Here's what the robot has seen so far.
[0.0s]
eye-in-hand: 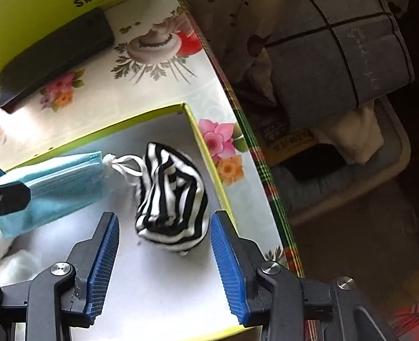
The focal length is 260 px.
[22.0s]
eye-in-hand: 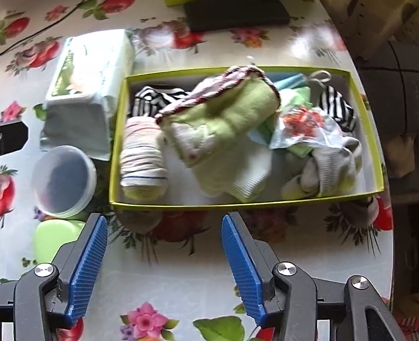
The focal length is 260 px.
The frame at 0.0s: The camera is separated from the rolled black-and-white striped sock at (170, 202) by 15.4 cm.
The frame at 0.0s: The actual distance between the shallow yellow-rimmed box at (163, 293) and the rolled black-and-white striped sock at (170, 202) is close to 6.9 cm.
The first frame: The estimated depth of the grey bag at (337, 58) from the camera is 39.4 cm.
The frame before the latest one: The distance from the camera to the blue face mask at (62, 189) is 15.4 cm.
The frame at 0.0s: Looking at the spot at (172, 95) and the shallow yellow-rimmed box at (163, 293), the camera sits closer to the shallow yellow-rimmed box at (163, 293).
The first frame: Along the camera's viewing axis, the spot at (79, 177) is 16.0 cm out.
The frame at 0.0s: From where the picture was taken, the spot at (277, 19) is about 29.0 cm away.
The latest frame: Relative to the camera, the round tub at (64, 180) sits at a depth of 21.7 cm.
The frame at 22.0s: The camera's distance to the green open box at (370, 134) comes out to 25.4 cm.
